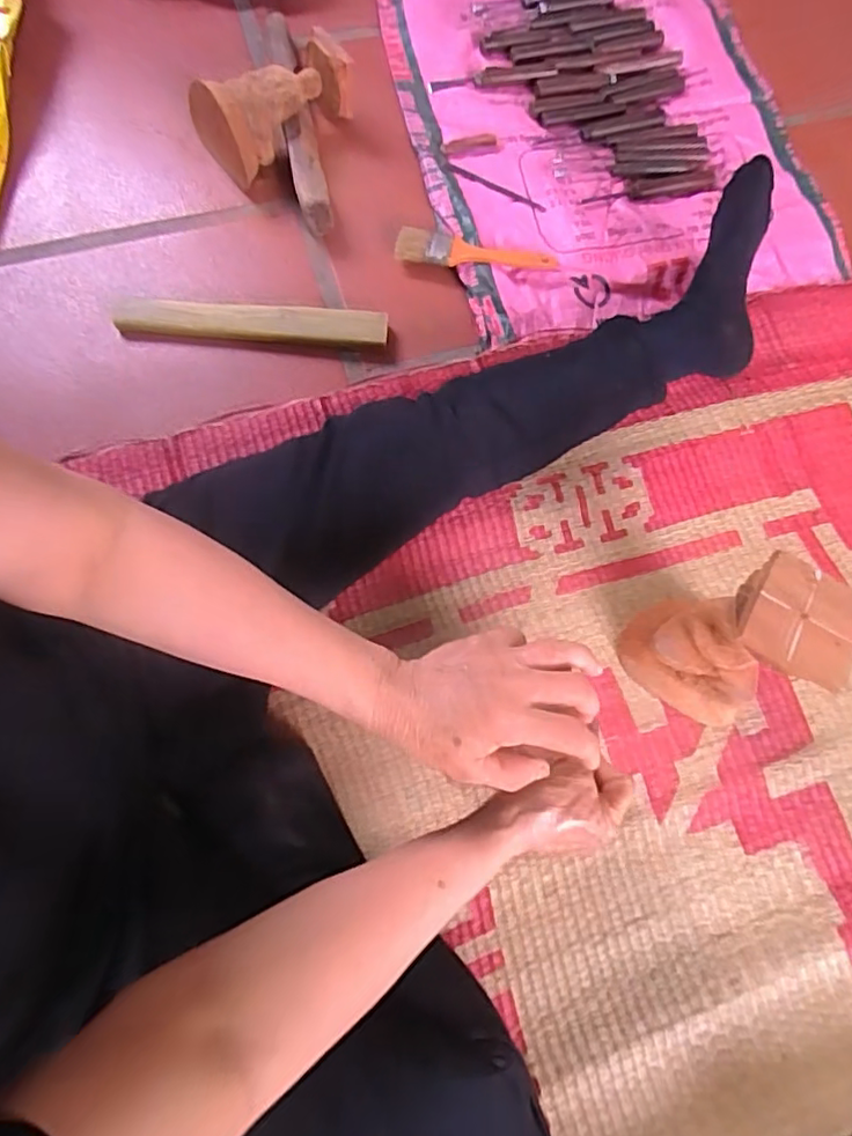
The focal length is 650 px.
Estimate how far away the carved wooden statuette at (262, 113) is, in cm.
75.8
